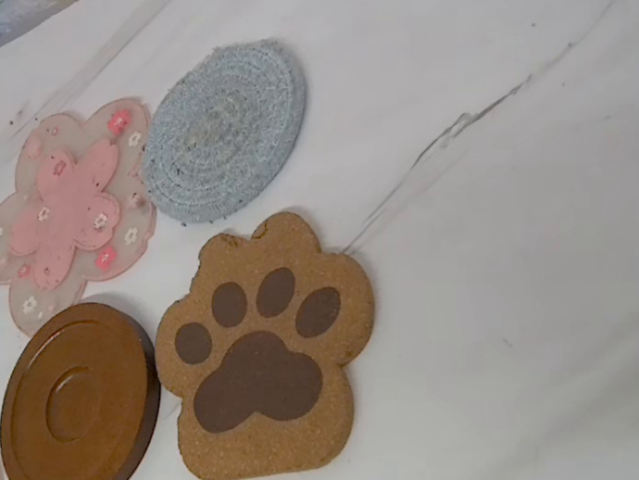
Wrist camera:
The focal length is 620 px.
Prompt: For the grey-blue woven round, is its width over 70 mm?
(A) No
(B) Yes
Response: (B) Yes

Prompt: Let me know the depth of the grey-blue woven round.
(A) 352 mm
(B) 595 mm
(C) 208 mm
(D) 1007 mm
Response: (A) 352 mm

